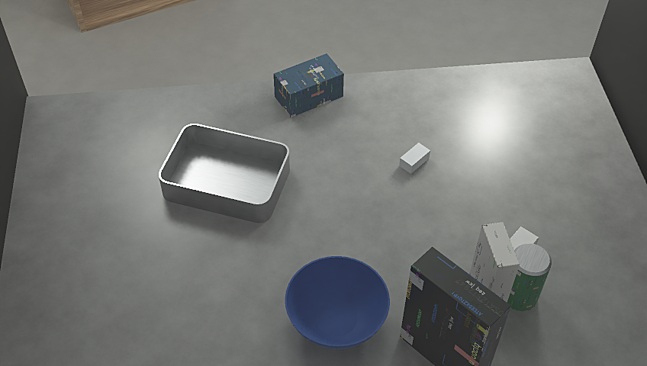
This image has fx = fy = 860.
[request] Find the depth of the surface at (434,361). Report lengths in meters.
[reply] 1.44
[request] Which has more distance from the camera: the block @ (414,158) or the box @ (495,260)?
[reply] block
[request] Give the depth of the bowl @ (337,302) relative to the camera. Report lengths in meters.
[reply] 1.52
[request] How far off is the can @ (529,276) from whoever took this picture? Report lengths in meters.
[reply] 1.43
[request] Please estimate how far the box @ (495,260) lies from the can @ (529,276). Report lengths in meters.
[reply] 0.10
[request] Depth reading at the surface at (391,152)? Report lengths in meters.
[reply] 1.75
